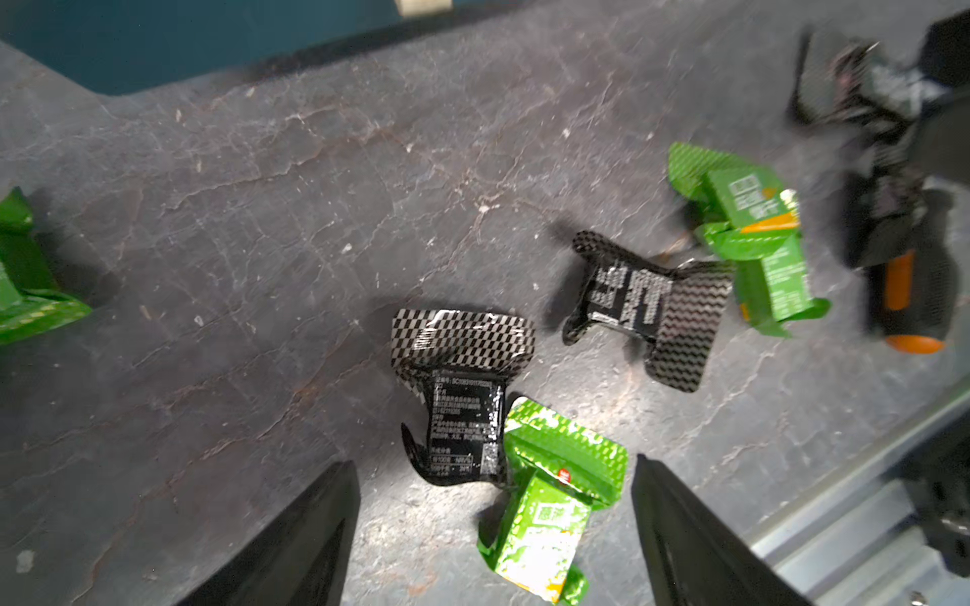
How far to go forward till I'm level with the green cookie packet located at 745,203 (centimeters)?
Approx. 11 cm

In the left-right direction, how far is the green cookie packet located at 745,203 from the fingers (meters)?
Right by 0.13 m

